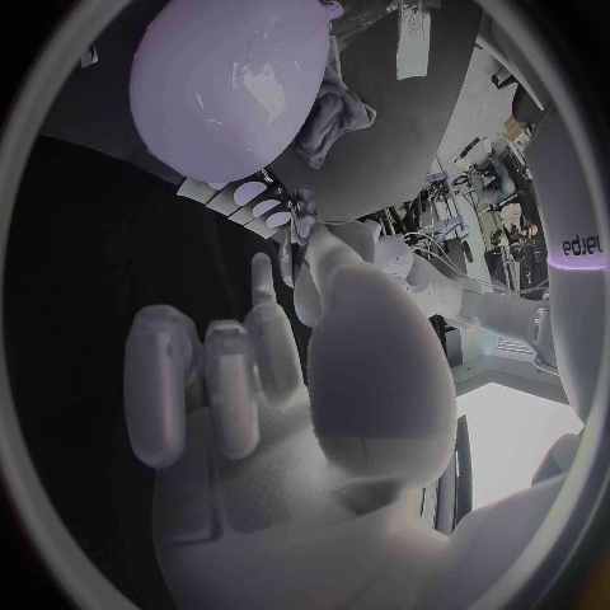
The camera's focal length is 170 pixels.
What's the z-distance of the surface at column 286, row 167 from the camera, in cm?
34.3
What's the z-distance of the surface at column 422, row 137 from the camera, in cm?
28.5
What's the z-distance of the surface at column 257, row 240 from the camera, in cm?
118.8
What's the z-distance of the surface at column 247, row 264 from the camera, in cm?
102.1
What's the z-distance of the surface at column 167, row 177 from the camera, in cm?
23.7
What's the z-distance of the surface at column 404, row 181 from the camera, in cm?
45.3
